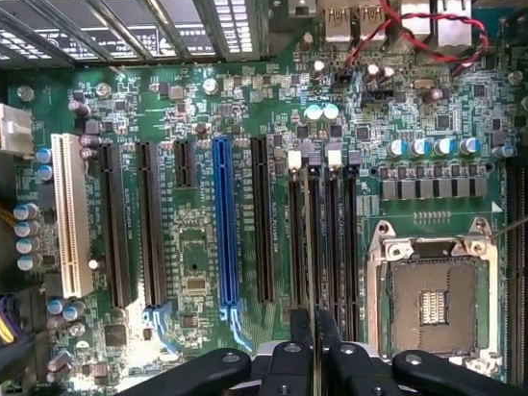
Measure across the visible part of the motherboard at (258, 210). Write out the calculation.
Physical span ≈ 27.2 cm
Edge pixels: (28, 227), (510, 193)
Apparent span = √((510 − 28)² + (227 − 193)²) = 483 px
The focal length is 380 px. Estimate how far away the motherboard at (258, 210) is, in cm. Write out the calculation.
Distance = focal length × physical span ÷ apparent span = 380 × 27.2 ÷ 483 = 21.4 cm
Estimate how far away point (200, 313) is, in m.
0.217
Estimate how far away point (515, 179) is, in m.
0.212
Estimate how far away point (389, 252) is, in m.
0.210
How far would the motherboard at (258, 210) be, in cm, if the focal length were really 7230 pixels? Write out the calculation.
Distance = focal length × physical span ÷ apparent span = 7230 × 27.2 ÷ 483 = 407.2 cm
